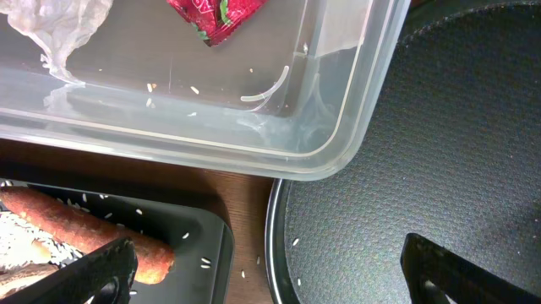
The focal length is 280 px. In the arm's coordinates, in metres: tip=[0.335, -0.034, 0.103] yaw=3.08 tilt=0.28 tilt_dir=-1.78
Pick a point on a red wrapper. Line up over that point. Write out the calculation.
Red wrapper: pixel (216, 16)
Spot straight below the gripper: (263, 171)
Gap right in the image: about -0.028 m
Gap up in the image: about 0.101 m
Image right, in the arm's axes = (cos(yaw), sin(yaw)) = (cos(3.08), sin(3.08)) = (-0.998, 0.062)
Image up, in the arm's axes = (-sin(yaw), cos(yaw)) = (-0.062, -0.998)
Move = gap right * image right + gap up * image up = -0.028 * (-0.998, 0.062) + 0.101 * (-0.062, -0.998) = (0.022, -0.103) m
Target = tip + move = (0.335, -0.034) + (0.022, -0.103) = (0.357, -0.137) m
Length of the move = sqrt(0.022^2 + (-0.103)^2) = 0.105 m
Lined up already (within 0.02 m)? 0.105 >= 0.02, so no
